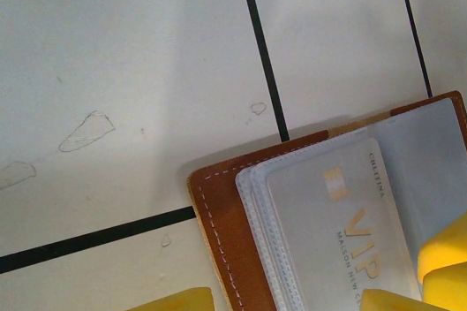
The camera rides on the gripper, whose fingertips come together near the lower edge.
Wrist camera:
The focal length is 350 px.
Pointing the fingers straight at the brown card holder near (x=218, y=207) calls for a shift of 2.1 cm left and 1.6 cm up.
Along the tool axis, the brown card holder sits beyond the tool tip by 2.5 cm.
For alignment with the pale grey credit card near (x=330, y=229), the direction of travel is right.
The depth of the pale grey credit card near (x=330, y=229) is 12.1 cm.
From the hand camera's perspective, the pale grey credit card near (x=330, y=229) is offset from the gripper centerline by 0.3 cm up.
